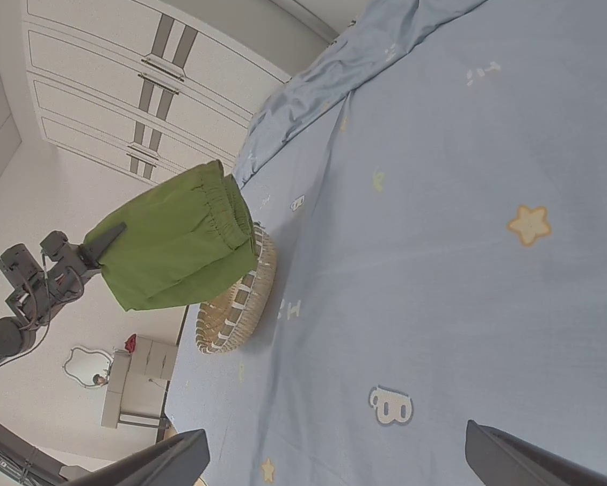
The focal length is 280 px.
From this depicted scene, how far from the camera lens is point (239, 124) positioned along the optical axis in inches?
61.92

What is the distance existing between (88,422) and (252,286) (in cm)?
349.7

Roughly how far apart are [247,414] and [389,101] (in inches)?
23.26

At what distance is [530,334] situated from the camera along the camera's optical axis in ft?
0.492

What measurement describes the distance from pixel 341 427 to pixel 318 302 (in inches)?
6.69

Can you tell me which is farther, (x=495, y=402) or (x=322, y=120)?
(x=322, y=120)

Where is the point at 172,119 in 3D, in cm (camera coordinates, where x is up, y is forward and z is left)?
(76.6, 159.6, 79.0)

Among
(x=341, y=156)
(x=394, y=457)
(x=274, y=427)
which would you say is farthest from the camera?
(x=341, y=156)

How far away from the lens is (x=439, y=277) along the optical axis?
23.8cm

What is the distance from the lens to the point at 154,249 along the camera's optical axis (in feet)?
1.339

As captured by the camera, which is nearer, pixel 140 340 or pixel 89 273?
pixel 89 273

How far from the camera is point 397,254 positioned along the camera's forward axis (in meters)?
0.296

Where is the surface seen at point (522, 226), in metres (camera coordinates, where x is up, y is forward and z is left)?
(0.021, 0.190, -0.177)

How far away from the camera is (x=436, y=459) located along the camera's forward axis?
6.22 inches

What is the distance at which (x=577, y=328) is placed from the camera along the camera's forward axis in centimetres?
12.5

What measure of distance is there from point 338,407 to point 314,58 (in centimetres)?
157.9

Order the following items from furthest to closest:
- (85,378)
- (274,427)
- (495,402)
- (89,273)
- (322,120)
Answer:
(85,378) → (322,120) → (89,273) → (274,427) → (495,402)

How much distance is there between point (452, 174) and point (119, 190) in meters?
2.819

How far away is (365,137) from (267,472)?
55.0 cm

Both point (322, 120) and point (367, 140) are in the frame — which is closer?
point (367, 140)

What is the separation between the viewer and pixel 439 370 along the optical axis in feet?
0.642

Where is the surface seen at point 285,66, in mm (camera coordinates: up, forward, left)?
(819, 1223, 94)

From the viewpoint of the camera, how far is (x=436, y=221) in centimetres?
26.9
